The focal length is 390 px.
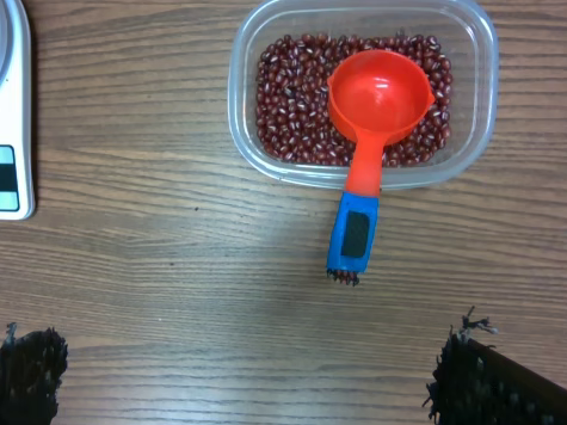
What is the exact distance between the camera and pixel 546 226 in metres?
0.31

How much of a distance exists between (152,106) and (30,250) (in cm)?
16.6

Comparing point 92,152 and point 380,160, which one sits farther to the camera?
point 92,152

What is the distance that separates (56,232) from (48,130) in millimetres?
88

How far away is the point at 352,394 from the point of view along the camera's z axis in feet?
1.05

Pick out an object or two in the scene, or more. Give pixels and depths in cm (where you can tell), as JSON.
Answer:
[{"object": "red scoop", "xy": [377, 105], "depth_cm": 27.6}, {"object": "clear tub", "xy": [479, 80]}]

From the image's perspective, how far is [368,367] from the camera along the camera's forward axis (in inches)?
12.53

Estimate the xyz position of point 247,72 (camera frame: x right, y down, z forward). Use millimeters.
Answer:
(-23, -89, 244)

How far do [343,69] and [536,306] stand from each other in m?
0.23

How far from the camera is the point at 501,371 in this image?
78mm

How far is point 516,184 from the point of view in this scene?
12.12 inches

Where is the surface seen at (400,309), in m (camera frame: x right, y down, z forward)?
(0.092, 0.077, 0.315)

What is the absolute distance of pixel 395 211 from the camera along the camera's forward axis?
1.023ft

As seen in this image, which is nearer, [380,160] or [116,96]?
[380,160]

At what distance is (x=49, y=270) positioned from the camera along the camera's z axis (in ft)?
1.06

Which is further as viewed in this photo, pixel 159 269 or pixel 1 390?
pixel 159 269

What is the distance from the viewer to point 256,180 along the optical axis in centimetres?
31.4

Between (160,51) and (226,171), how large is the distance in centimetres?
11.3
